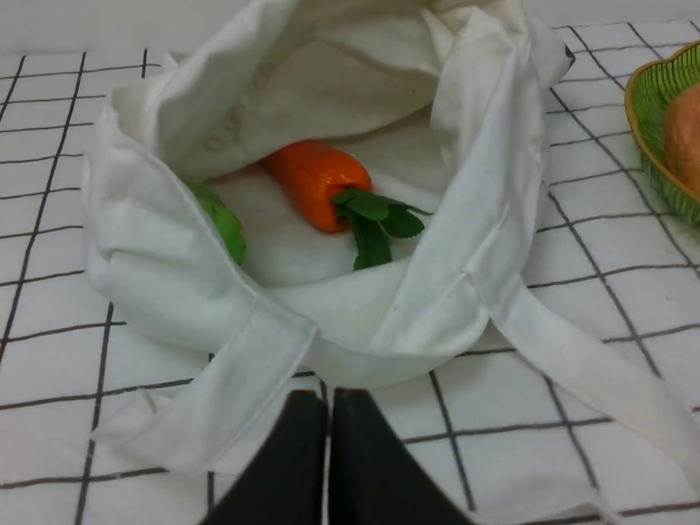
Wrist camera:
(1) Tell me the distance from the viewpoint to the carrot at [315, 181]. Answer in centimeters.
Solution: 35.3
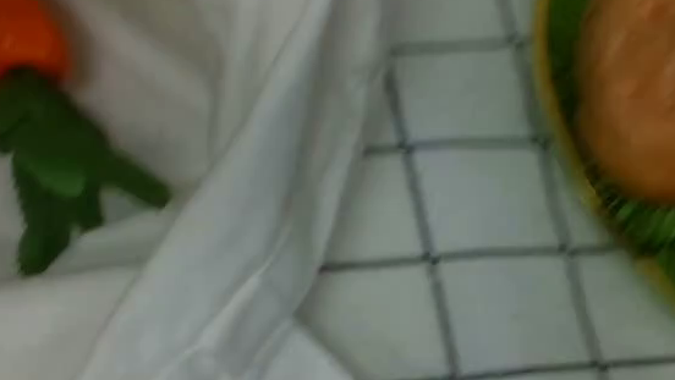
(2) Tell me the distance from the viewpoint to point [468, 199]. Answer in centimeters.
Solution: 35.8
